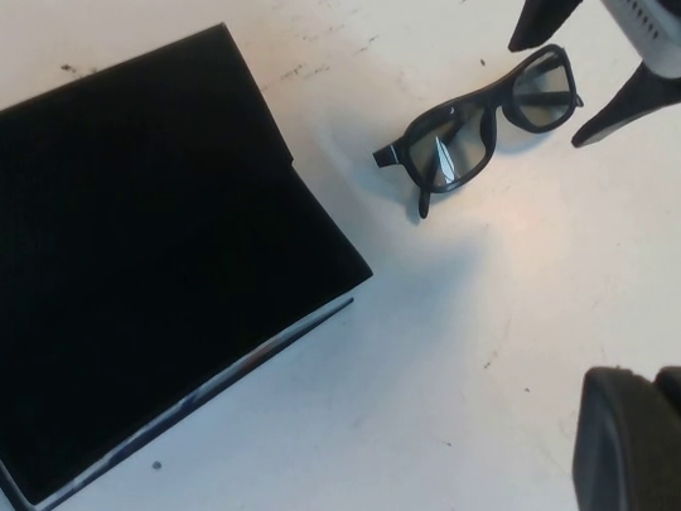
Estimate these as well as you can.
Q: Which sits further from the lens, the point at (290,390) or the point at (167,409)?
A: point at (290,390)
Q: is the point at (582,184) further away than 60 cm from cam
A: No
Q: Does the point at (584,308) appear closer to the camera than the point at (204,422) in this picture?
A: No
Q: Find the real distance, not the image one, between the point at (582,184) and the point at (348,76). (Unit: cm) Just the number.
A: 14.8
Q: How much distance separates the camera from the point at (380,114)? (Unit: cm) Just the number.
A: 42.0
